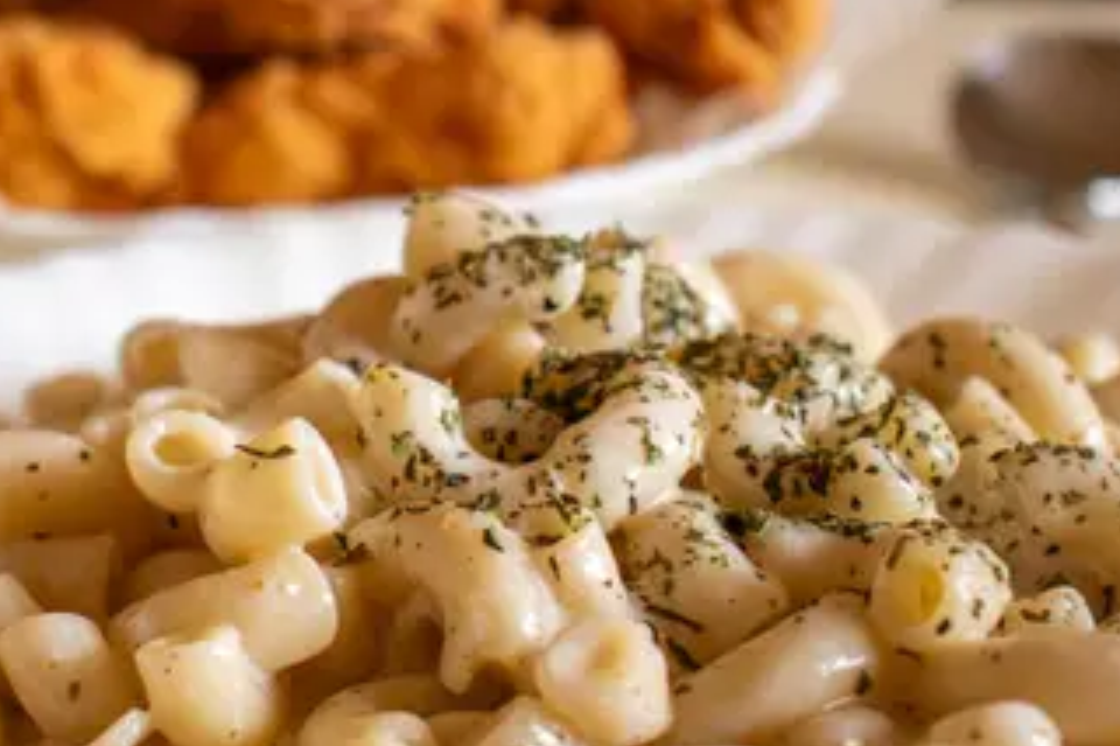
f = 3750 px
How far away from the viewer does the metal spoon sit?
about 611mm
I'd like the distance from the camera to the curved pasta piece at (572,467).
about 415mm
Okay, the surface at (337,656) versus the surface at (267,162): which one's closer to the camera?
the surface at (337,656)
How far does the surface at (285,5) lie from the point of view of this shot?
about 595mm
Distance of the fried chicken nugget at (411,120) from the lens?
about 579mm
how far between the metal spoon at (1083,124) and the curved pasta piece at (572,467)
about 228mm
